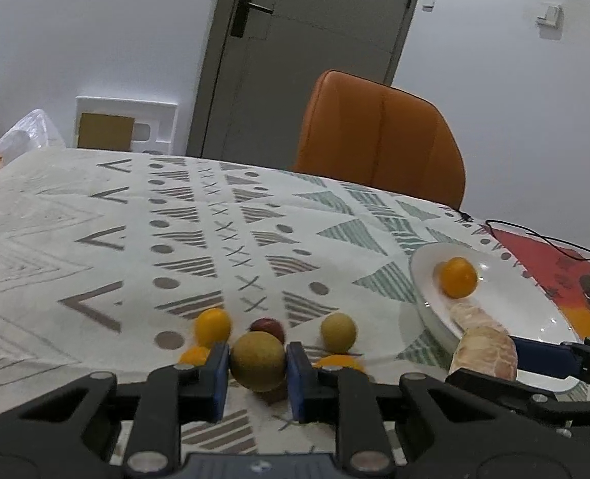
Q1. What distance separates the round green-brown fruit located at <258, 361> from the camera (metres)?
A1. Looks like 0.139 metres.

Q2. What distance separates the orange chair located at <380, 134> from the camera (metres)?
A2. Looks like 0.852 metres.

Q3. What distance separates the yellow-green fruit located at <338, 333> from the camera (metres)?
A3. Looks like 0.251 metres.

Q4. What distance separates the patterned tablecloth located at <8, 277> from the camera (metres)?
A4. Looks like 0.211 metres.

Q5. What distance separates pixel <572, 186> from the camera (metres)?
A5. Looks like 0.850 metres.

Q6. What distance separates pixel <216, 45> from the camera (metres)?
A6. Looks like 1.442 metres.

